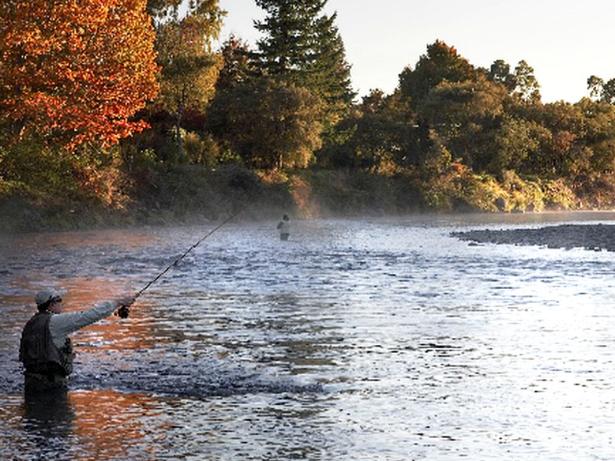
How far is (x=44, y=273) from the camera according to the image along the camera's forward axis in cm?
3262

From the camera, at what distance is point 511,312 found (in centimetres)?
2322

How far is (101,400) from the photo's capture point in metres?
13.7

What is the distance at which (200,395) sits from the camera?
14029 millimetres

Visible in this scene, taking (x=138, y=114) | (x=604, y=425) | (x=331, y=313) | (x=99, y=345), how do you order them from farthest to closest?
(x=138, y=114) > (x=331, y=313) > (x=99, y=345) > (x=604, y=425)

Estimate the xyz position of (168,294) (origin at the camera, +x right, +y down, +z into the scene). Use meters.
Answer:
(-3.28, 1.50, 27.32)

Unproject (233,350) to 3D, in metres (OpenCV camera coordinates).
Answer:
(-1.15, 1.84, 17.89)

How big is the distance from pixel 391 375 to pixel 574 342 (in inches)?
183

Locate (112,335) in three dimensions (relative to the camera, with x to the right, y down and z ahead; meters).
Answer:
(-3.36, 1.80, 19.93)

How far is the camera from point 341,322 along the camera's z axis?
852 inches

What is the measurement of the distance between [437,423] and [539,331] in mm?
8226

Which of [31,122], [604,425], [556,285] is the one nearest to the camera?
[604,425]

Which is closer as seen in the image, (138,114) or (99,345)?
(99,345)

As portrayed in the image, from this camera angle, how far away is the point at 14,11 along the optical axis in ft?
189

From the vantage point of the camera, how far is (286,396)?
1399cm

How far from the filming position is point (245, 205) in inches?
2847

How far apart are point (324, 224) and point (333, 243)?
2088 centimetres

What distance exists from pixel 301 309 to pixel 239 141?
55.9 metres

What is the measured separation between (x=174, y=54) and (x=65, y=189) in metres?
17.4

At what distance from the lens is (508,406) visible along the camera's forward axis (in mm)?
13361

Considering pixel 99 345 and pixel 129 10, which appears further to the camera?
pixel 129 10

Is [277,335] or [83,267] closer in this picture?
[277,335]

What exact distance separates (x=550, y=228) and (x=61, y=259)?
95.4 feet
